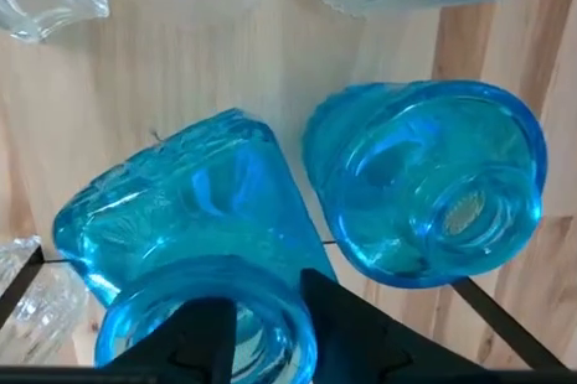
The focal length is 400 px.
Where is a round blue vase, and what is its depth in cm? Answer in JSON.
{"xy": [426, 178], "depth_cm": 11.1}
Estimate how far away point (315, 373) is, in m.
0.089
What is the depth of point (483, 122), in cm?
11.1
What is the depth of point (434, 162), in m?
0.111
